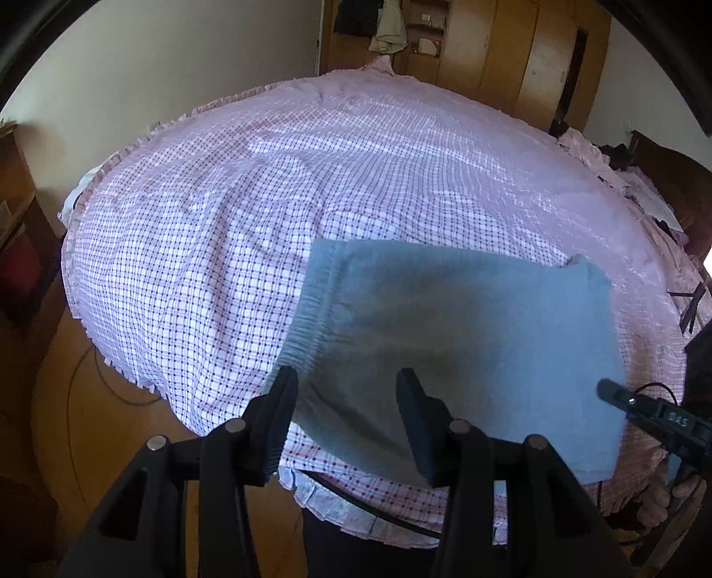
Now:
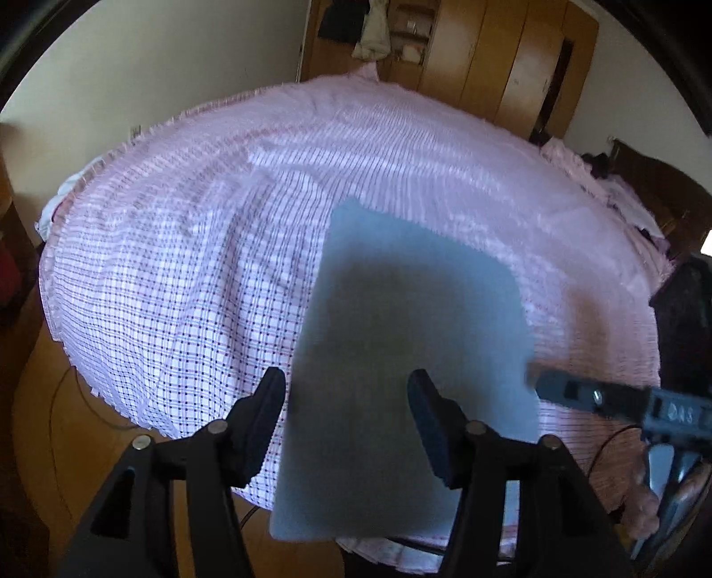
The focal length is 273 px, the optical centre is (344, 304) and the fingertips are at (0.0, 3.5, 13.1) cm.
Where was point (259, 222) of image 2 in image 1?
[249, 199]
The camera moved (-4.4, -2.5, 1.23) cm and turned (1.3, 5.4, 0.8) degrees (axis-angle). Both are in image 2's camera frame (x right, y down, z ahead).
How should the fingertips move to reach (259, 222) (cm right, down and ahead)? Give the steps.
Match in image 1: (249, 199)
Lens distortion: too large to triangulate
Depth by eye ≈ 22.8 cm
Right of the camera ≈ -7.6 cm
Down from the camera ≈ -7.3 cm
From the fingertips = (right, down, depth) − fingertips = (-7.6, -7.3, 22.8) − (0.0, 3.5, 13.1) = (-7.6, -10.8, 9.7) cm
Between the fingers? no
